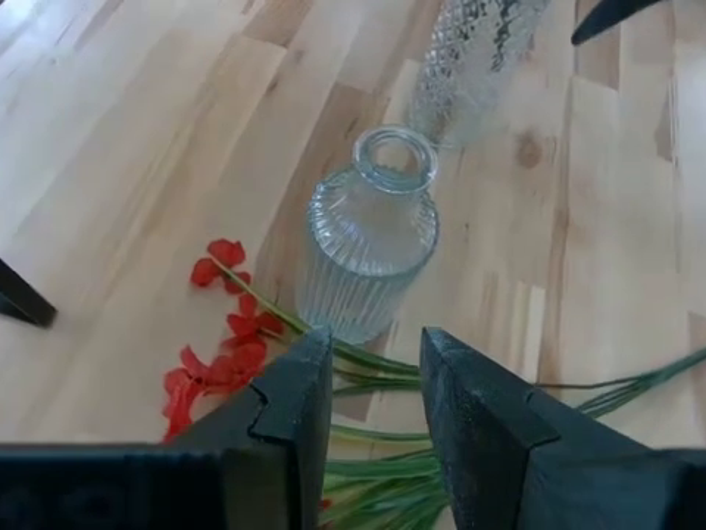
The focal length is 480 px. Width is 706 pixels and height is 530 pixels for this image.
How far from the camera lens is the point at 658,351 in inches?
11.46

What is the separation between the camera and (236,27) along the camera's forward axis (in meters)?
0.37

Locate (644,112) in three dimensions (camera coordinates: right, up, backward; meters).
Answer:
(0.236, 0.123, -0.390)

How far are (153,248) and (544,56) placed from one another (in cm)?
34.8

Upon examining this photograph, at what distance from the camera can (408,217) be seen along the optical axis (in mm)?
183

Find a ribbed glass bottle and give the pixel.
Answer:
(368, 237)

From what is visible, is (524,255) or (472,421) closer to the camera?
(472,421)

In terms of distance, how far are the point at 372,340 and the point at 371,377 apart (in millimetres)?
22

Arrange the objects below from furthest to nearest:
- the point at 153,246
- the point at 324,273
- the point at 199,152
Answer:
the point at 199,152
the point at 153,246
the point at 324,273

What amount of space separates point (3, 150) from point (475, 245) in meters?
0.30

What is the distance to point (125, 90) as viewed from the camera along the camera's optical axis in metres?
0.32

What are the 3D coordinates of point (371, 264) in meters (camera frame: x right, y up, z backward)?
(0.007, 0.000, -0.187)

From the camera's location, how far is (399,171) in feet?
0.56

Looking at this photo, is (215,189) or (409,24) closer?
(215,189)

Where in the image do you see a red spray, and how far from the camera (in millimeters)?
[233, 365], 247 millimeters

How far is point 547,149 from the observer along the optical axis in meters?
0.36

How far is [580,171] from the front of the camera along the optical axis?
1.148ft

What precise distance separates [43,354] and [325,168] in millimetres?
195

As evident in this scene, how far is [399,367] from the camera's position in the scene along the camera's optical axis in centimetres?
26.0
